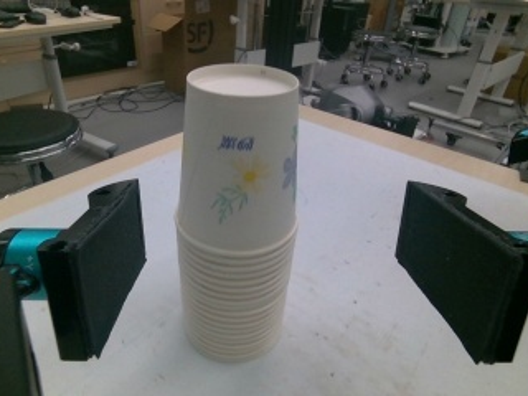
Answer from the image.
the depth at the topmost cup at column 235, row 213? Maybe 0.2 meters.
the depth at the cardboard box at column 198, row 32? Maybe 2.4 meters.
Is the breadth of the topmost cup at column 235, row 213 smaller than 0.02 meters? nope
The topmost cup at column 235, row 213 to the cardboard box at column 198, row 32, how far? approx 2.5 meters
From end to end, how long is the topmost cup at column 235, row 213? 0.1 meters, roughly.
